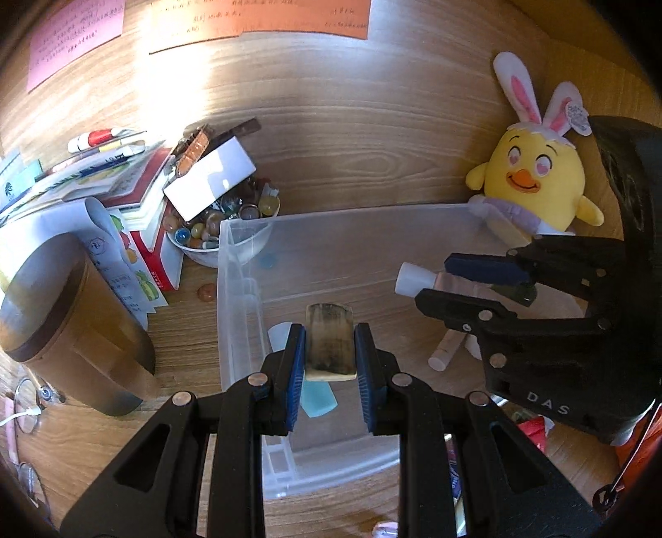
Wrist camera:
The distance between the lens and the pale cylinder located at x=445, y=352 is 0.175 m.
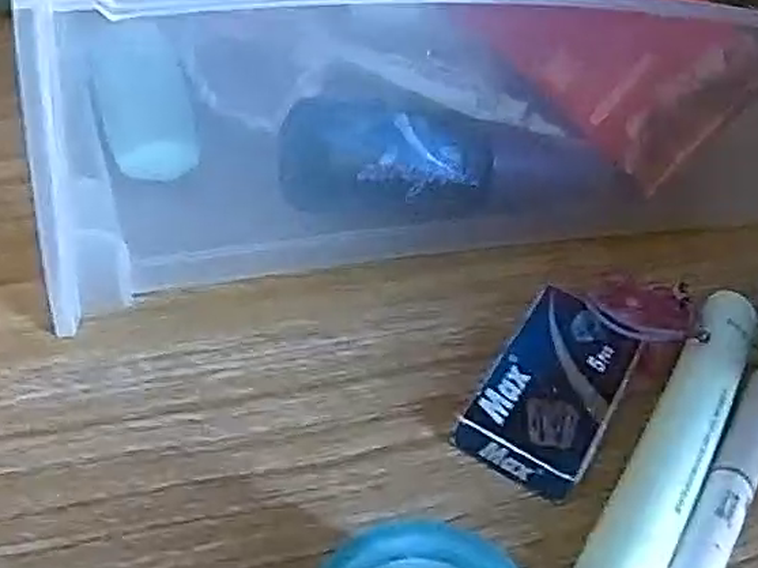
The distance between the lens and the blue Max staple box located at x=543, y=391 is 0.168 m.
